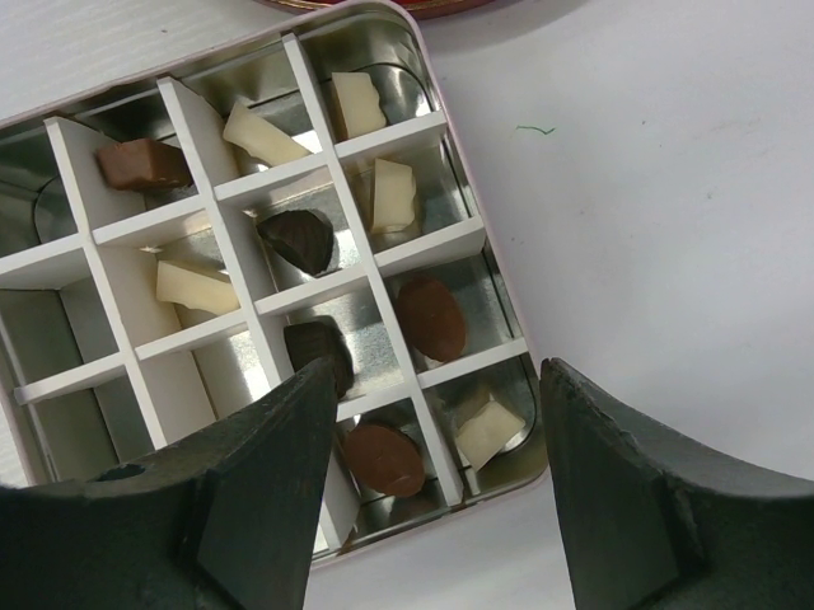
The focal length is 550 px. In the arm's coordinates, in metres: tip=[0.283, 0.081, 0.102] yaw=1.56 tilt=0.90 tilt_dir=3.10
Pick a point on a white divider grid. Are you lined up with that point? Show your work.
White divider grid: at (121, 228)
Going straight down, the gripper lands at: (431, 352)
Error right in the image ~ -0.108 m
Error up in the image ~ 0.045 m
Image right, in the arm's axes = (cos(yaw), sin(yaw)) = (cos(1.56), sin(1.56)) = (0.011, 1.000)
Image up, in the arm's axes = (-sin(yaw), cos(yaw)) = (-1.000, 0.011)
Move = error right * image right + error up * image up = -0.108 * (0.011, 1.000) + 0.045 * (-1.000, 0.011) = (-0.046, -0.108) m
Target = tip + move = (0.283, 0.081) + (-0.046, -0.108) = (0.237, -0.027) m
Distance to move = sqrt((-0.046)**2 + (-0.108)**2) = 0.117 m
Lined up (within 0.02 m)? 0.117 >= 0.02, so no
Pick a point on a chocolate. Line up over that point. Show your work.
Chocolate: at (143, 164)
Going straight down, the gripper lands at: (431, 352)
Error right in the image ~ -0.109 m
Error up in the image ~ 0.071 m
Image right, in the arm's axes = (cos(yaw), sin(yaw)) = (cos(1.56), sin(1.56)) = (0.011, 1.000)
Image up, in the arm's axes = (-sin(yaw), cos(yaw)) = (-1.000, 0.011)
Move = error right * image right + error up * image up = -0.109 * (0.011, 1.000) + 0.071 * (-1.000, 0.011) = (-0.072, -0.108) m
Target = tip + move = (0.283, 0.081) + (-0.072, -0.108) = (0.211, -0.027) m
Distance to move = sqrt((-0.072)**2 + (-0.108)**2) = 0.130 m
Lined up to begin with (within 0.02 m)? 0.130 >= 0.02, so no
